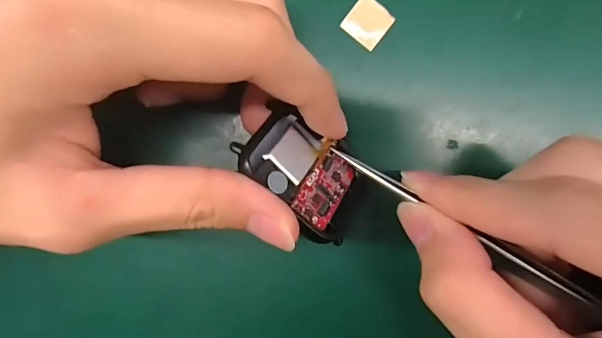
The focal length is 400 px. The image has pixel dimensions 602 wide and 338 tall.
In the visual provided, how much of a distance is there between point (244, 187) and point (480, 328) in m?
0.075

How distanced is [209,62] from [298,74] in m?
0.026

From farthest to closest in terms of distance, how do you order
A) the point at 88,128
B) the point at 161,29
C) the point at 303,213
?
1. the point at 303,213
2. the point at 88,128
3. the point at 161,29

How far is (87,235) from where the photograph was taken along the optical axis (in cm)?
10.9

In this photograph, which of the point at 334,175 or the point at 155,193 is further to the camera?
the point at 334,175

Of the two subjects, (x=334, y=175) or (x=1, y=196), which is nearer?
(x=1, y=196)

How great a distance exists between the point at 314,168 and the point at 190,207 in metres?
0.045

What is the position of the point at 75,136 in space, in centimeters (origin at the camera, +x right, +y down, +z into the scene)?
(-6.0, -0.9, 10.5)

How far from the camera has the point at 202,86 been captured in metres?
0.140

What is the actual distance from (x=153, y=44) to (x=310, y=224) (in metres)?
0.073

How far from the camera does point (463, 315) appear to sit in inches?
4.25

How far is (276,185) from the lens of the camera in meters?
0.126

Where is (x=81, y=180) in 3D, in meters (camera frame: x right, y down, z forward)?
(-0.059, 0.003, 0.108)

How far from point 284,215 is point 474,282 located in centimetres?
5.6

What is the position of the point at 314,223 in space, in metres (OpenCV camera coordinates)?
(0.005, 0.018, 0.133)

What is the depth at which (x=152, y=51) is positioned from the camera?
87mm

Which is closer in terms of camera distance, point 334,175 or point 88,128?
point 88,128

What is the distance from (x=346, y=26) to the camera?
150mm

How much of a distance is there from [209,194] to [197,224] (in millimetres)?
12

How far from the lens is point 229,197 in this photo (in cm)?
11.6

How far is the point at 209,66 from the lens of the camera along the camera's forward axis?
9.5 centimetres

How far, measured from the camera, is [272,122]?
135 mm

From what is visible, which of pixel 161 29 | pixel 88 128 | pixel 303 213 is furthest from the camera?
pixel 303 213
